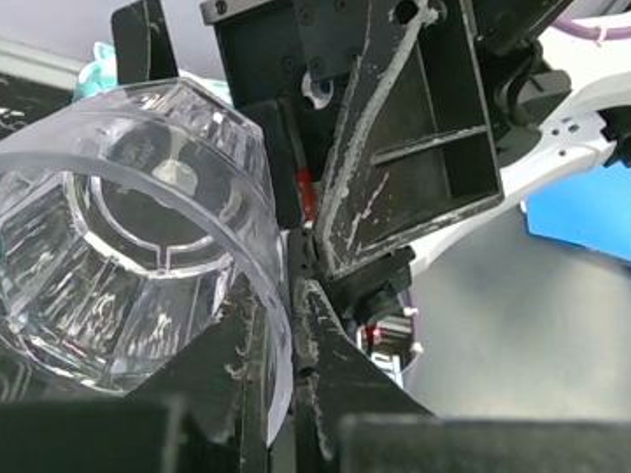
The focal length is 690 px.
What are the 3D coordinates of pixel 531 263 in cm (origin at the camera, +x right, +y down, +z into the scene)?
(26.0, 3.2, 83.3)

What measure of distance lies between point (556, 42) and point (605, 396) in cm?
49.0

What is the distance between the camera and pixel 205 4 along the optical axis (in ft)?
0.86

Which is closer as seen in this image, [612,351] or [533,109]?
[533,109]

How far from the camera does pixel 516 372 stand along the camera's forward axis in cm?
72.7

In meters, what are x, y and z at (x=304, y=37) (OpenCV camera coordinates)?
(-0.004, -0.069, 0.235)

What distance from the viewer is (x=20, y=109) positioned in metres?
0.67

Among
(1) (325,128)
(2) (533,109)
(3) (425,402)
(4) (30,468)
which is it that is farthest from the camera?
(2) (533,109)

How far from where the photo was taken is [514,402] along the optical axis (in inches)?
27.75

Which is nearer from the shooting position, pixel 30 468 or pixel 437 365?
pixel 30 468

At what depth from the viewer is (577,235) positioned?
878mm

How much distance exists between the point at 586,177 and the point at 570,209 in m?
0.09

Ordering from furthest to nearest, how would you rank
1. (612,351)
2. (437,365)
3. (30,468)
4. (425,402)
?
(612,351) > (437,365) > (425,402) > (30,468)

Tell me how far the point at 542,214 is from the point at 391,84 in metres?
0.73

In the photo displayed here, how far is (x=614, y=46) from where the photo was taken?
0.43 m

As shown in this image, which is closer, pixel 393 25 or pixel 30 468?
pixel 30 468

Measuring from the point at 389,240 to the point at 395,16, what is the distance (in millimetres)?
66

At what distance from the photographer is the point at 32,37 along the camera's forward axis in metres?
0.76

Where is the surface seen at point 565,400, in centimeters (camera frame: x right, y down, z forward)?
(26.2, 17.1, 73.3)

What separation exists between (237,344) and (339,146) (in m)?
0.09

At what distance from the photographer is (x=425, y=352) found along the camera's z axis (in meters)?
0.69

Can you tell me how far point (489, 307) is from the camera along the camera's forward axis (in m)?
0.77

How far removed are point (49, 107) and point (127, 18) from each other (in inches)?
18.23
